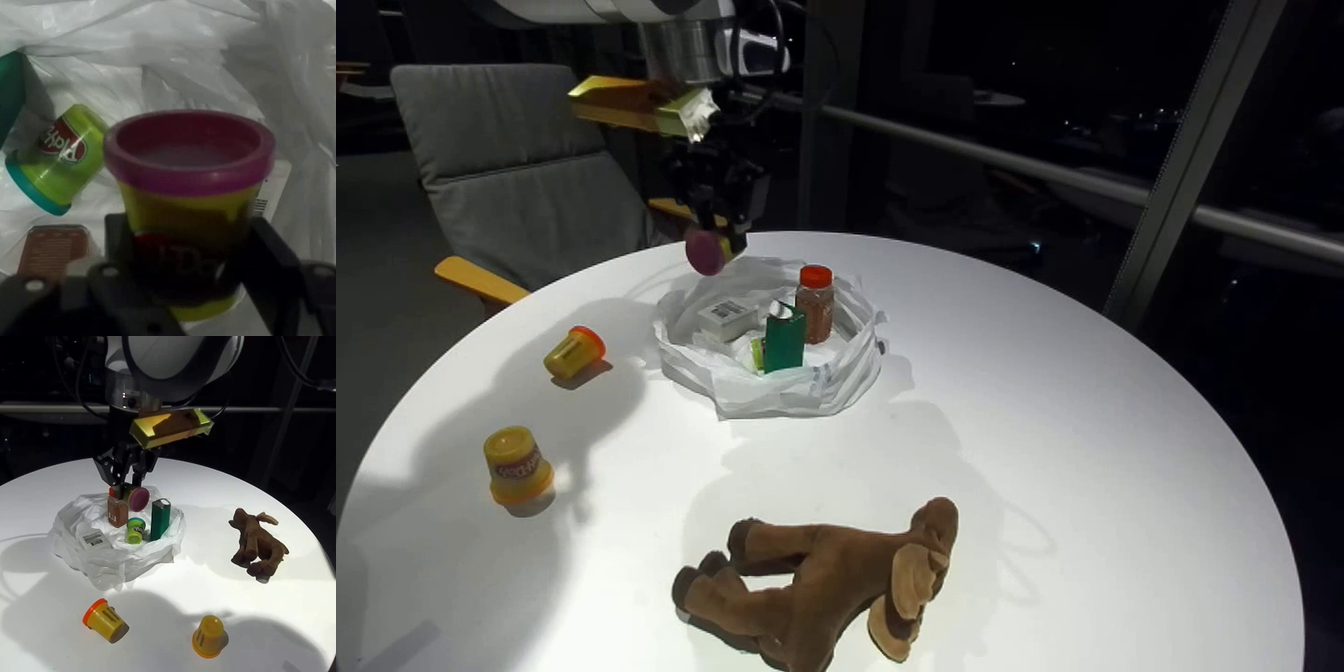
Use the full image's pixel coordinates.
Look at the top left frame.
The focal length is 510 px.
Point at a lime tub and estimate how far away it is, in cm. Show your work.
Pixel: (65, 154)
Edges: (26, 195), (101, 120)
Apparent size = √((101 - 26)² + (195 - 120)²) = 106 px
True size ≈ 6.4 cm
Distance = focal length × true size / apparent size = 510 × 6.4 / 106 = 30.8 cm
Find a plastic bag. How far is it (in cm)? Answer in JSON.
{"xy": [57, 2], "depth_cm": 25.4}
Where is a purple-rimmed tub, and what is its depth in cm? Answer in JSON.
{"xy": [193, 211], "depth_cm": 13.3}
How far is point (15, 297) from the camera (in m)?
0.114
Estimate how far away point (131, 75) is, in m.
0.307
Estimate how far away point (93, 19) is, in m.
0.261
